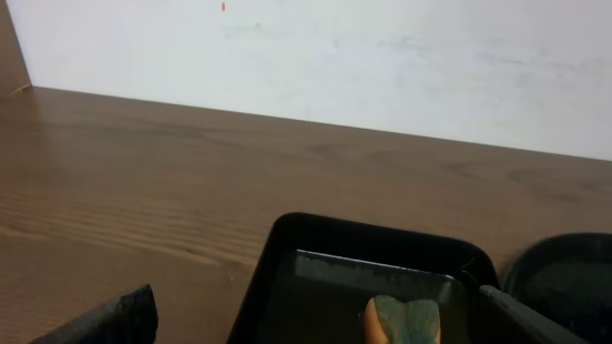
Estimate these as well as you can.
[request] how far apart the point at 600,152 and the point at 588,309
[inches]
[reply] 15.3
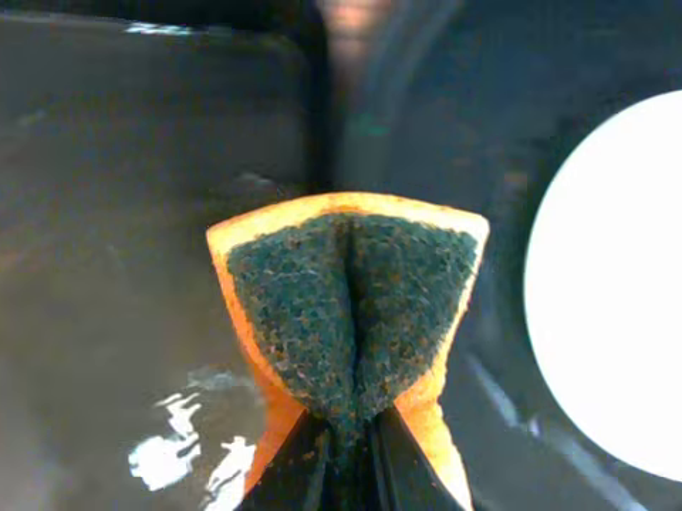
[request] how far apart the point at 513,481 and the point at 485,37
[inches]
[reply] 8.6
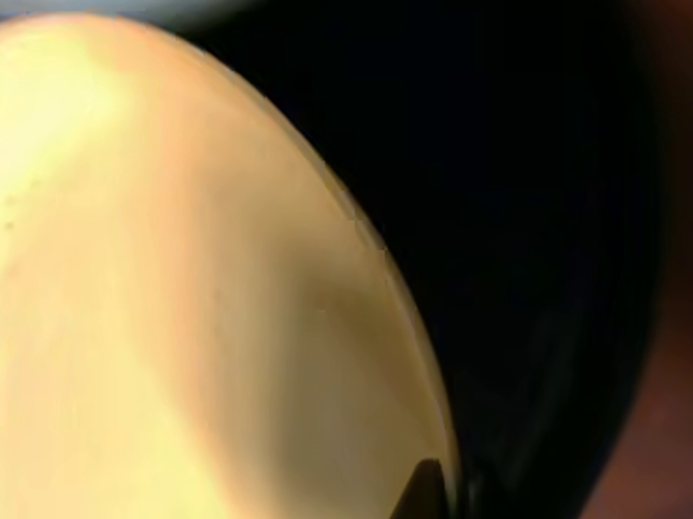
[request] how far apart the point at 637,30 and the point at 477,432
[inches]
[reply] 6.2
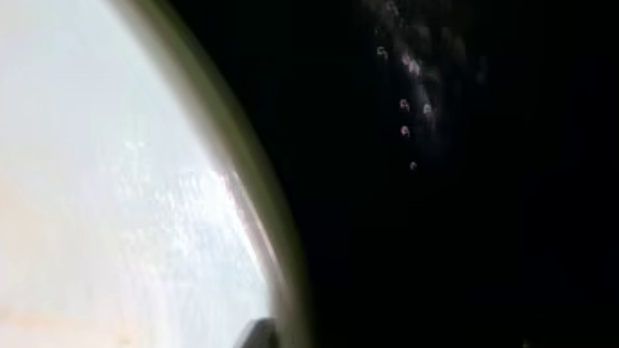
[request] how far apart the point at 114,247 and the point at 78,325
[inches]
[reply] 0.9
